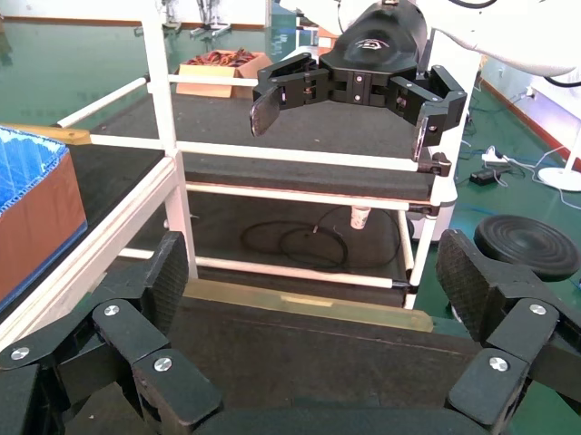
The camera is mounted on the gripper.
Looking through the camera, the point at (438, 183) is about 100.2 centimeters away.
A string stretched from the point at (95, 246) to the point at (438, 183) would measure 83.1 centimeters.
Measured from the camera, the point at (80, 269) is 40.0 centimeters away.
Looking at the point at (141, 278) and the point at (226, 205), the camera sits closer to the point at (141, 278).
Measured from the camera, the point at (95, 246) is 42.7 centimeters away.
The distance from the camera to the point at (355, 294) is 123.0 centimeters.
